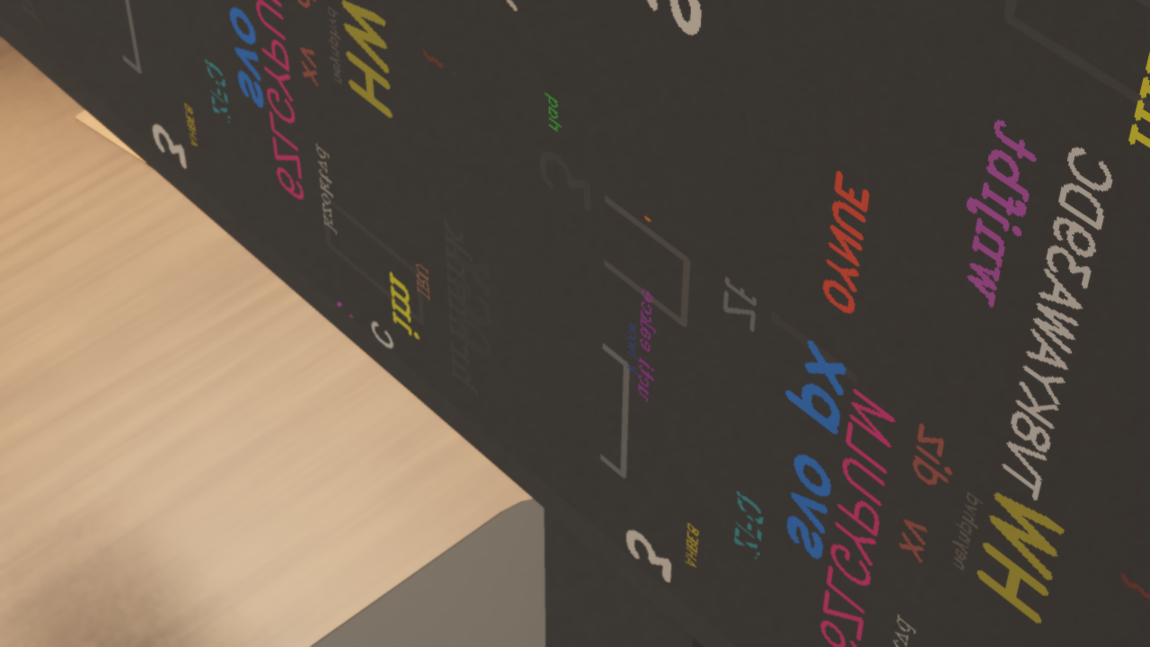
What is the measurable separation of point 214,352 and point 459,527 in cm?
11.8

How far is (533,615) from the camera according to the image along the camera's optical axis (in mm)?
729

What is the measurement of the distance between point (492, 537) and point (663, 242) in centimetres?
29.5

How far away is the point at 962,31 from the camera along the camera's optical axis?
37.0 centimetres

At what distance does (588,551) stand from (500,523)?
161 millimetres

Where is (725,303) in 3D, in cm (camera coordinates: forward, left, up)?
(46.5, -3.0, 0.4)

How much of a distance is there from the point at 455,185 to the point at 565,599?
0.143 meters

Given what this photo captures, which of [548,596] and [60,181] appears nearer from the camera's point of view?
[548,596]

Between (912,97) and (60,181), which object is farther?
(60,181)

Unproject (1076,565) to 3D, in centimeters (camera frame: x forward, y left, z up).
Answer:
(42.0, -9.0, -4.4)

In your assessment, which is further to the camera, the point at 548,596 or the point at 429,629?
the point at 429,629

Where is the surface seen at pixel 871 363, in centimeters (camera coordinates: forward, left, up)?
(43.7, -5.5, -0.7)

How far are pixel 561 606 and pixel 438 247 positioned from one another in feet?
0.407

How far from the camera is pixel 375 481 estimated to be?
77.9 cm

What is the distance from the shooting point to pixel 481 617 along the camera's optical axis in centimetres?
72.9

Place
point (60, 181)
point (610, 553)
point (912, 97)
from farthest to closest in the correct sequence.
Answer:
1. point (60, 181)
2. point (610, 553)
3. point (912, 97)

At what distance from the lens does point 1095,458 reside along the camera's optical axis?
15.74 inches

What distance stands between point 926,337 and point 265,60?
215 mm

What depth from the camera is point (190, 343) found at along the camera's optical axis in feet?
2.694

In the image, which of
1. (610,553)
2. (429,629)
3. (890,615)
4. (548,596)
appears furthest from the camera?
(429,629)

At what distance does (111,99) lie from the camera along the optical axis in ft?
2.160

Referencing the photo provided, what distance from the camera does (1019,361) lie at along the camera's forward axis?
40.2 centimetres

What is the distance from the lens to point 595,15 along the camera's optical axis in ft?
1.471
